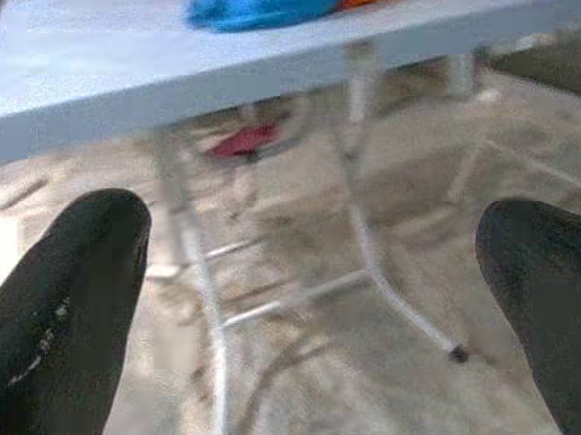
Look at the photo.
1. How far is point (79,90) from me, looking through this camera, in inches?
17.9 in
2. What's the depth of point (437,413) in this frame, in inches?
38.5 in
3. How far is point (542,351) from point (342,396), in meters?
0.992 m
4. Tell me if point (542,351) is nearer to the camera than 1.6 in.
No
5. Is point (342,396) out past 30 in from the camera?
Yes
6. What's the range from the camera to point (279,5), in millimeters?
552 mm
